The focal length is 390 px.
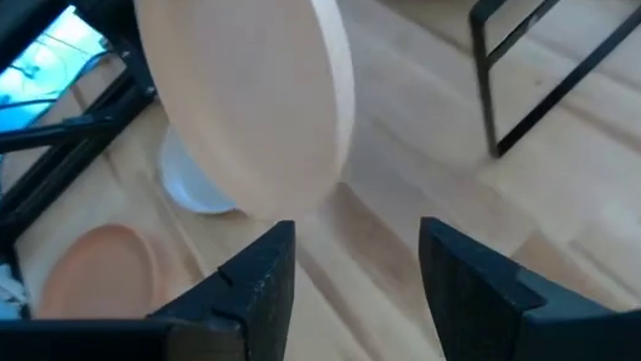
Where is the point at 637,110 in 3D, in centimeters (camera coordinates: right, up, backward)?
(25.8, 5.7, -31.5)

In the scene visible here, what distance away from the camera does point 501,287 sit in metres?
0.068

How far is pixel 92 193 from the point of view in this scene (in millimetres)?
546

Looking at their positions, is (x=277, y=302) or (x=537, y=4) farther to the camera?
(x=537, y=4)

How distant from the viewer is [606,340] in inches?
1.78

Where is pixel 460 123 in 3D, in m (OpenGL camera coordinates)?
(0.132, 0.054, -0.371)

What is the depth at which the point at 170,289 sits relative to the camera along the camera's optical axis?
437mm

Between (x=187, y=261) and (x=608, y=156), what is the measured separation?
414mm

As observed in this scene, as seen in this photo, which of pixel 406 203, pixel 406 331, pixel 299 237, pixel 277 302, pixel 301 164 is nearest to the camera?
pixel 277 302

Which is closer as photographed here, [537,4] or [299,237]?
[537,4]

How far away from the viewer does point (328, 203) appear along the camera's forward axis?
1.303ft

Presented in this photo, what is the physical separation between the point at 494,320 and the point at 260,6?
0.184m

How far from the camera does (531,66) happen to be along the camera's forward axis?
0.362 m

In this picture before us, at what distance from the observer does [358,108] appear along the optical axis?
0.421 m

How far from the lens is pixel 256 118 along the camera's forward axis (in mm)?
238

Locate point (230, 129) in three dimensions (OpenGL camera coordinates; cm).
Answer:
(-6.1, 3.4, -26.5)

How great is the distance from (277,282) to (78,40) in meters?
0.785

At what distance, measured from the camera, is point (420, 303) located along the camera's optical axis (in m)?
0.331

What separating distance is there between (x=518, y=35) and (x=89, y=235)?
1.686ft

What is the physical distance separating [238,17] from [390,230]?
228 mm

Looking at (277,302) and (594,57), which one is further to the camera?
(594,57)

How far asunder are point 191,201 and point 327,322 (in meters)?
0.214

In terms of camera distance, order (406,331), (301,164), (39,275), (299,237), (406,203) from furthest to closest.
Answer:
1. (39,275)
2. (299,237)
3. (406,203)
4. (406,331)
5. (301,164)
